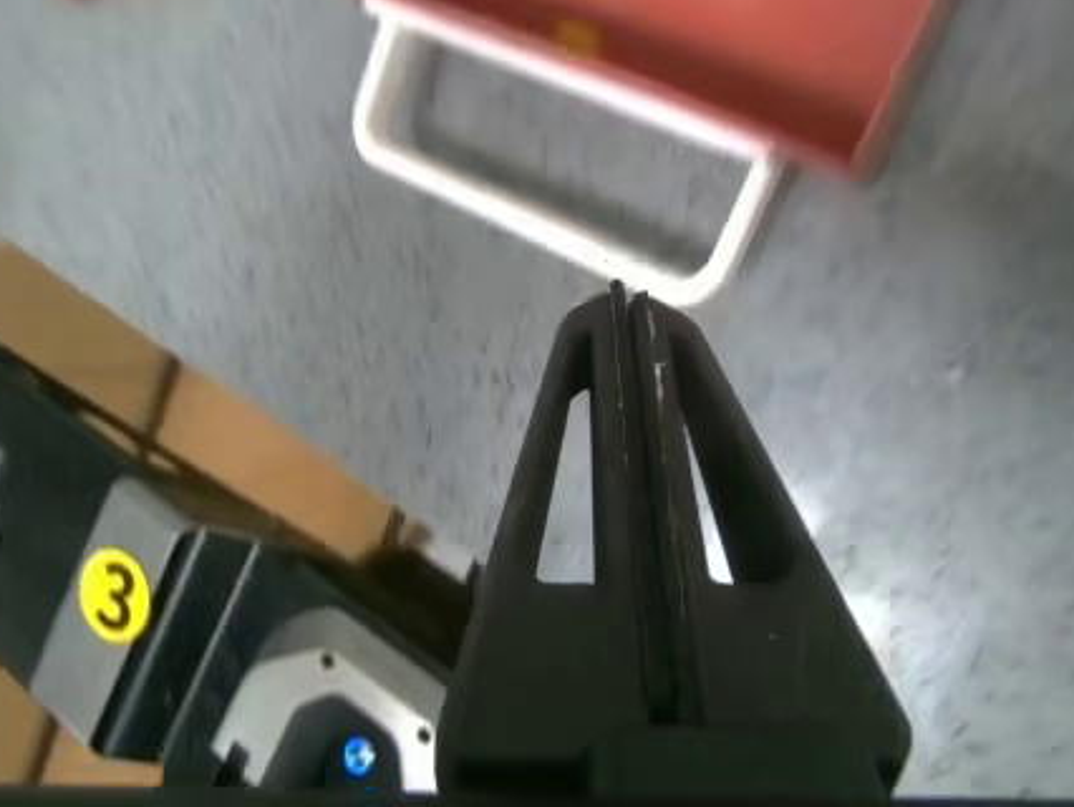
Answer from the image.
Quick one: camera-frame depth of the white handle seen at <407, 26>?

287 millimetres.

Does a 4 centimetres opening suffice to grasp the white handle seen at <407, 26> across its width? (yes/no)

No.

